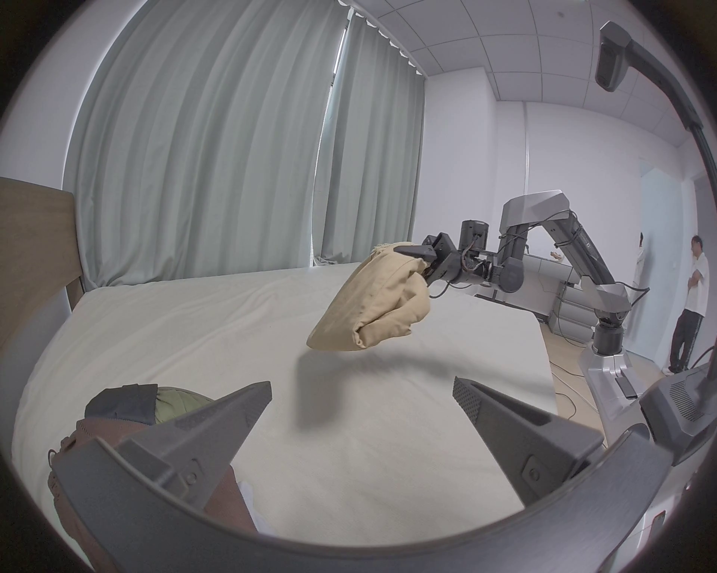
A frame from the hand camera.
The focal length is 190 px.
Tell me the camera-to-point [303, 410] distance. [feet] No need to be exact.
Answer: 1
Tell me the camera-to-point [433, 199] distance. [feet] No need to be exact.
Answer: 7
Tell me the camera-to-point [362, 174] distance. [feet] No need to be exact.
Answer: 5
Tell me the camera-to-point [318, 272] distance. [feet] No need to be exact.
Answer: 4
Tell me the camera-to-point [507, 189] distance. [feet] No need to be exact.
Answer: 6
